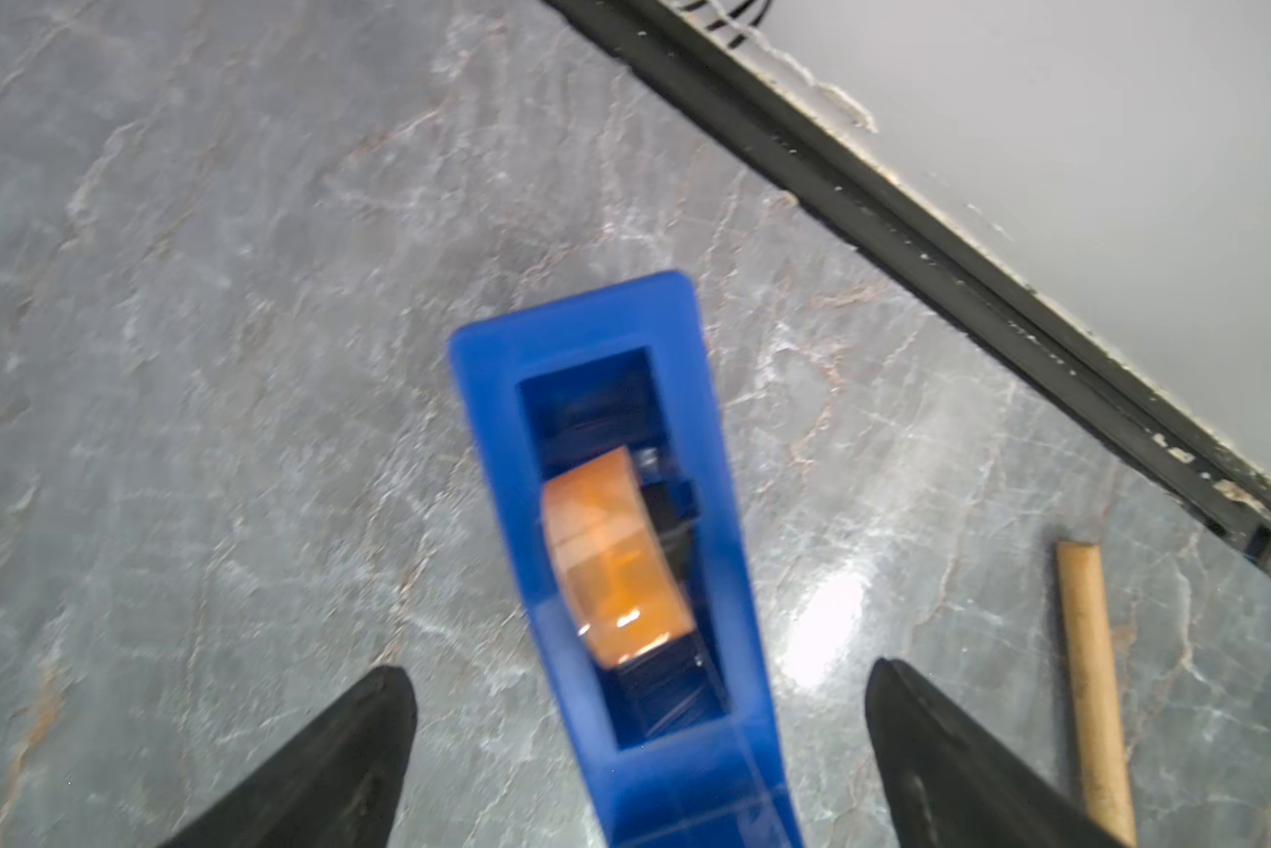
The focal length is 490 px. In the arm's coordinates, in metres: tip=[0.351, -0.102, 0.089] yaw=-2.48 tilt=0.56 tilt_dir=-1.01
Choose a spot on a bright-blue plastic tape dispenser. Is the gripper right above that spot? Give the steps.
Bright-blue plastic tape dispenser: at (597, 329)
Where the gripper would land: (643, 675)
Offset right in the picture: about -0.010 m
Offset up in the picture: about 0.069 m
Picture right, in the arm's axes = (cos(yaw), sin(yaw)) = (cos(-2.48), sin(-2.48)) = (-0.789, -0.614)
Picture up, in the arm's axes = (-sin(yaw), cos(yaw)) = (0.614, -0.789)
Move = offset right * picture right + offset up * picture up = -0.010 * (-0.789, -0.614) + 0.069 * (0.614, -0.789) = (0.050, -0.048) m
Target = tip + move = (0.351, -0.102) + (0.050, -0.048) = (0.401, -0.150) m
Distance to move = sqrt(0.050^2 + (-0.048)^2) = 0.069 m
Lined up (within 0.02 m)? 0.069 >= 0.02, so no
